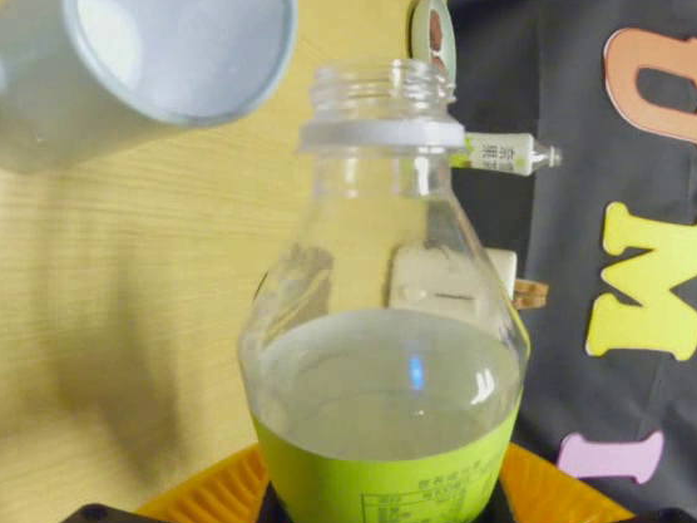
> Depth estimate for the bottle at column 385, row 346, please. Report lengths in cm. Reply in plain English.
7.5cm or so.
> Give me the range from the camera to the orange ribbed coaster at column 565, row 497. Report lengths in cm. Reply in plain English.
8.1cm.
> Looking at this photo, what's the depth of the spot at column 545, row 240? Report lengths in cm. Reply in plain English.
It's about 69.7cm away.
